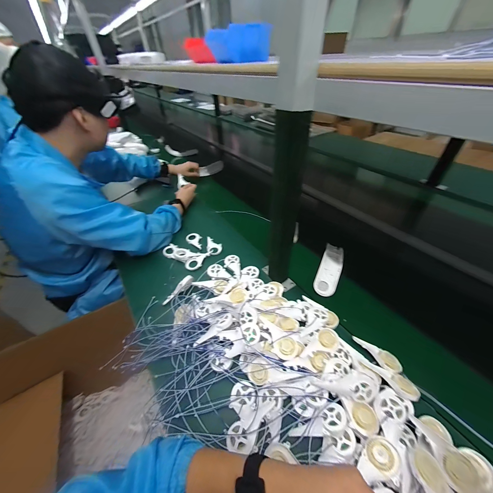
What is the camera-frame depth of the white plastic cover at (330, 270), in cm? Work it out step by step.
Edges: (337, 247), (320, 296)
Physical span across the view ≈ 14.3 cm
Span in the image = √((337 − 320)² + (296 − 247)²) = 52 px
Focal length ≈ 210 px
Depth = focal length × physical span / span in the image = 210 × 14.3 / 52 = 57.8 cm
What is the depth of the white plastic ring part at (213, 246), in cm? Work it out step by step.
Edges: (210, 237), (210, 254)
Physical span across the view ≈ 5.6 cm
Span in the image = 254 − 237 = 17 px
Depth = focal length × physical span / span in the image = 210 × 5.6 / 17 = 69.2 cm
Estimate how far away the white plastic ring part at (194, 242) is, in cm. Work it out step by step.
Edges: (197, 233), (197, 249)
Physical span across the view ≈ 5.2 cm
Span in the image = 249 − 233 = 16 px
Depth = focal length × physical span / span in the image = 210 × 5.2 / 16 = 68.2 cm
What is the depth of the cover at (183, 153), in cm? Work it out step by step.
Edges: (164, 148), (197, 153)
Physical span across the view ≈ 22.6 cm
Span in the image = √((197 − 164)² + (153 − 148)²) = 33 px
Depth = focal length × physical span / span in the image = 210 × 22.6 / 33 = 143.8 cm
